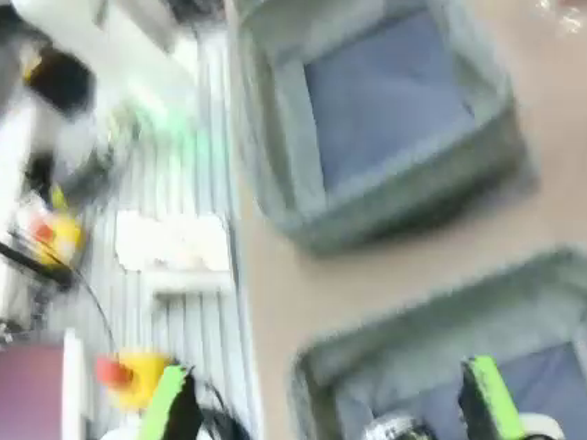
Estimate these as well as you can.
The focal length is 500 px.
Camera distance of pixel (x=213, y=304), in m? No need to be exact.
About 0.67m from the camera.
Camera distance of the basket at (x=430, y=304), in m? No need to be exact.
About 0.31m from the camera.
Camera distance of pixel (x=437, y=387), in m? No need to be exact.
About 0.35m from the camera.
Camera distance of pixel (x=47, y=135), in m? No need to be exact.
About 1.02m from the camera.
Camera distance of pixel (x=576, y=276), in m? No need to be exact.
About 0.29m from the camera.
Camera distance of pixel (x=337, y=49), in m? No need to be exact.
About 0.55m from the camera.
